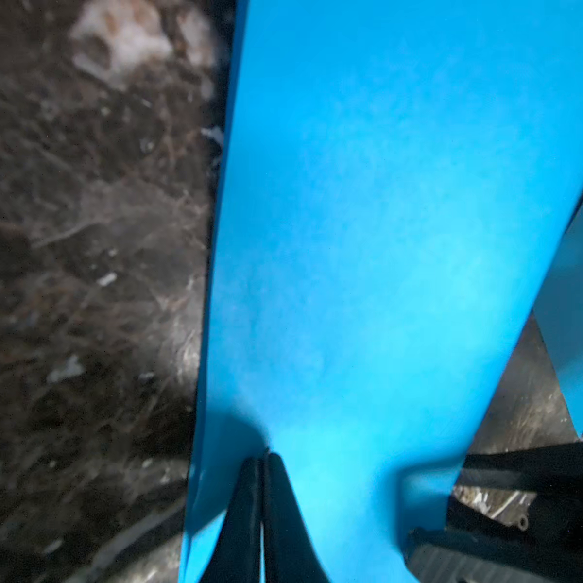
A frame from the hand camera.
Measure how far the blue paper at (418, 124) sits above or below the gripper's centerline in the wrist view. In inches, please.
Answer:
3.3 up
Lateral offset direction of the blue paper at (418, 124) relative to the TCP: left or right?
Answer:
right
If the hand keeps moving straight where it points, how far until the fingertips are level with the blue paper at (418, 124)? In inches, please.
Answer:
0.7
